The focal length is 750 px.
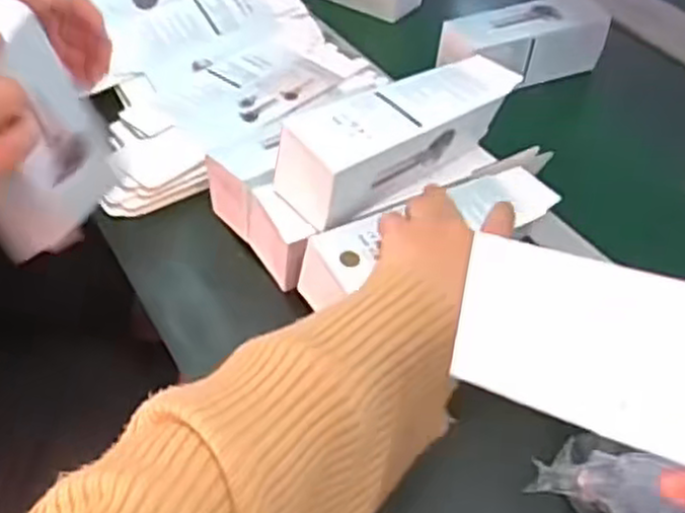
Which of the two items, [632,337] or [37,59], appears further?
[37,59]

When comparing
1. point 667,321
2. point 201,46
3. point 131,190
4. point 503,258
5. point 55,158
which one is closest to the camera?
point 667,321

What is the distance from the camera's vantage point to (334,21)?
940 mm

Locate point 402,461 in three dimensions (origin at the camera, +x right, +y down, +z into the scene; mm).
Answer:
(31, 109, 392)

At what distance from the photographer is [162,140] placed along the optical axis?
0.677 m

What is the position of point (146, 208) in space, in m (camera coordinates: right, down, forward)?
(-0.172, -0.041, 0.644)

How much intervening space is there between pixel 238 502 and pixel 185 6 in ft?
2.117

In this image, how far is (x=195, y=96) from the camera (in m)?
0.727

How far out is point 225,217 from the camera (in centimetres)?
62.5

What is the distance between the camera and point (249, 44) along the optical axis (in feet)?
2.576

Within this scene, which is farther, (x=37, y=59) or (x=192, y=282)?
(x=192, y=282)

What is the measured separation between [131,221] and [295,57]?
0.842 feet

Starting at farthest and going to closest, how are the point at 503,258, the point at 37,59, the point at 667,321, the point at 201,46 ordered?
the point at 201,46 > the point at 37,59 > the point at 503,258 > the point at 667,321

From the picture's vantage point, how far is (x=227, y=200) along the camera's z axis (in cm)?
61.8

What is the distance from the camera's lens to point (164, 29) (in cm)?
78.5

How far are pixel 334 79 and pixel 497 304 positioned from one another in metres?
0.520

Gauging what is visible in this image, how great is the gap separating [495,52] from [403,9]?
17.5 cm

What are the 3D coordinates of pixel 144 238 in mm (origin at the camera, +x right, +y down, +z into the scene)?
(-174, -15, 645)

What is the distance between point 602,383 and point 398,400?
0.122 m

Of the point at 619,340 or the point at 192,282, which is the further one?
the point at 192,282

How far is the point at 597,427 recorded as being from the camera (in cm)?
26.4

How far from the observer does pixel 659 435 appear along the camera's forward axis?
0.252 metres

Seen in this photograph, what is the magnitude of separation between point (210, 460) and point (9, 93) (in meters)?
0.221
